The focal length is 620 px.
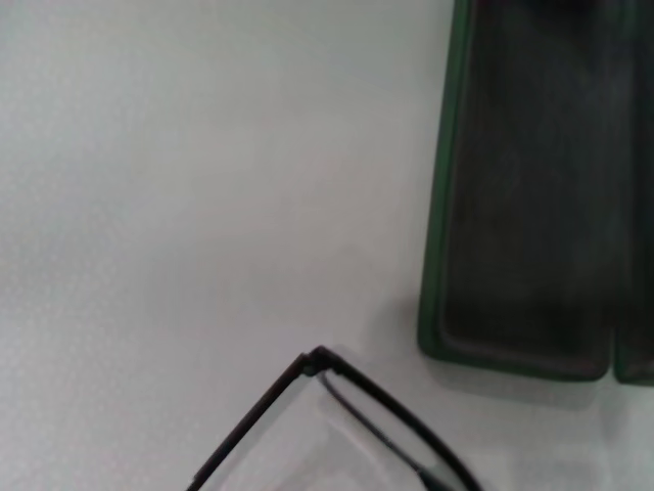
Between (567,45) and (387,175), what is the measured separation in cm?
9.0

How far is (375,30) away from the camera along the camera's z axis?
9.63 inches

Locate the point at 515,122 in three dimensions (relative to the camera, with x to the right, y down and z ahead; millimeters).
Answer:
(69, -48, 237)

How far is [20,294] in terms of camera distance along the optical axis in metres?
0.201

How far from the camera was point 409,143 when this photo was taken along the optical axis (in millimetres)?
241

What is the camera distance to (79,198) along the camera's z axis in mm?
210

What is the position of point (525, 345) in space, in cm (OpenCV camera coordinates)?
(6.8, 3.5, 22.1)

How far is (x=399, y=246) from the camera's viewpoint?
0.764 feet

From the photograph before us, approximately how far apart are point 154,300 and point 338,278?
0.065 meters

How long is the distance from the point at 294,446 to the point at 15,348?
0.312 feet

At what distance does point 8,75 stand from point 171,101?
5.4cm

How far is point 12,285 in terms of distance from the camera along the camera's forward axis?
0.658 feet

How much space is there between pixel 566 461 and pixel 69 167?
0.206 meters

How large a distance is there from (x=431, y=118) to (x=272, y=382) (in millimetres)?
118

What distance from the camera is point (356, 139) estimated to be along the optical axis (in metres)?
0.237

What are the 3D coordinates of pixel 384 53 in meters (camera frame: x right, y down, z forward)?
(0.020, -0.076, 0.244)

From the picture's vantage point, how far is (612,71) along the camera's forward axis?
25.0cm

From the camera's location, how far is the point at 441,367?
0.227 meters
